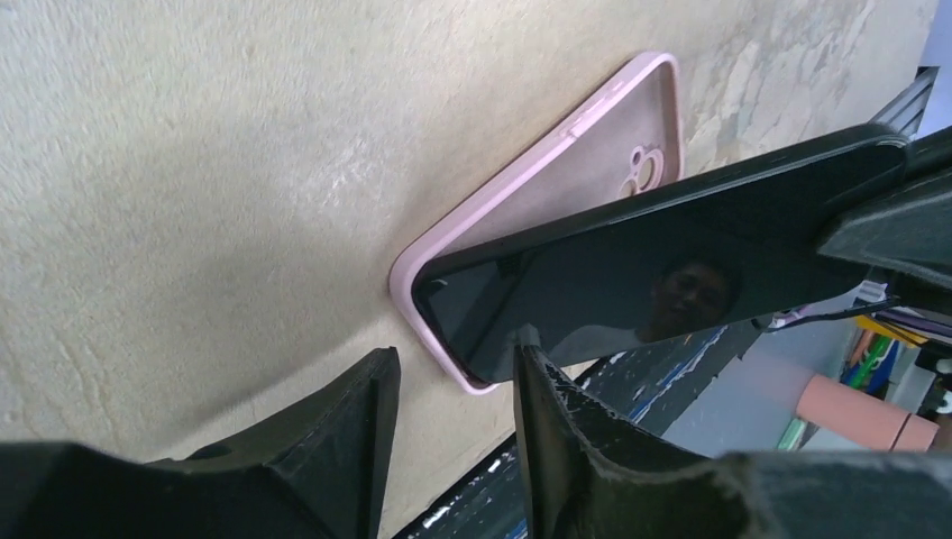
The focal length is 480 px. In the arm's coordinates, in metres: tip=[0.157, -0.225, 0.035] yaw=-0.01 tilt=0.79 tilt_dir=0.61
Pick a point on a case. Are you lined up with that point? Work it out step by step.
Case: pixel (539, 180)
Going straight down, the gripper lands at: (422, 330)
Gap right in the picture ≈ 0.060 m
Gap up in the picture ≈ 0.042 m
Picture right, in the arm's axes = (cos(yaw), sin(yaw)) = (cos(-0.01), sin(-0.01)) = (1.000, -0.010)
Picture up, in the arm's axes = (-sin(yaw), cos(yaw)) = (0.010, 1.000)
Move = gap right × picture right + gap up × picture up = 0.060 × (1.000, -0.010) + 0.042 × (0.010, 1.000) = (0.060, 0.041) m
New position = tip + move = (0.157, -0.225) + (0.060, 0.041) = (0.217, -0.184) m
Distance to move = √(0.060² + 0.041²) = 0.073 m
Lined up (within 0.02 m)? 0.073 ≥ 0.02, so no
